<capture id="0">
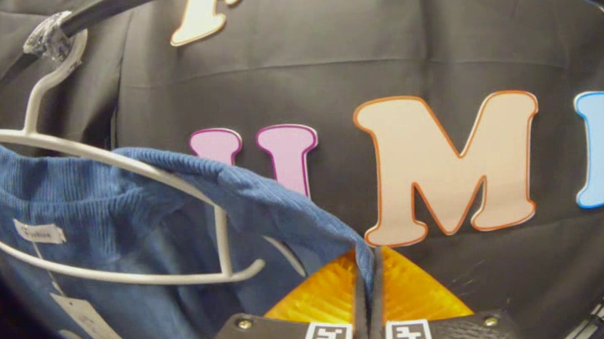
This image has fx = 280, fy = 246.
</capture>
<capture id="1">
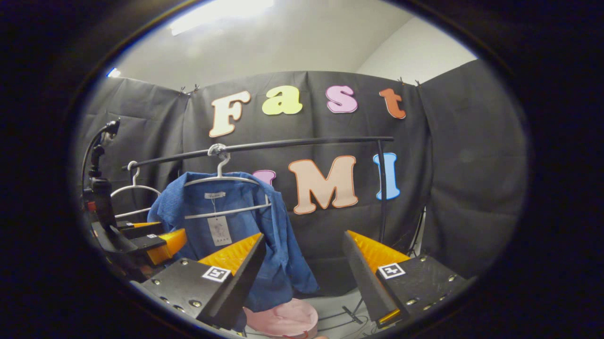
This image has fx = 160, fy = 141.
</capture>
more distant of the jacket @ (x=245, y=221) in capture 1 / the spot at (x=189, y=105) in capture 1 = The spot at (x=189, y=105) in capture 1.
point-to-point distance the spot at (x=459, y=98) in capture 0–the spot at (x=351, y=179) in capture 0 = 25.5 cm.
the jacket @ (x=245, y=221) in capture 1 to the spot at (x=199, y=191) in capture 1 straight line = 15.8 cm.
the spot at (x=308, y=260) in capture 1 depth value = 74.0 cm.
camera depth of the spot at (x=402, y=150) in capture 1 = 77.0 cm.
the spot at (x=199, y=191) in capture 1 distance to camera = 29.0 cm.
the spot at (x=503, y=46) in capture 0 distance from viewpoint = 35.0 cm.
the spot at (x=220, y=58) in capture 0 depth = 53.2 cm.
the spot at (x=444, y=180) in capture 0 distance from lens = 41.3 cm.
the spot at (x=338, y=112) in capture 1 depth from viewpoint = 79.5 cm.
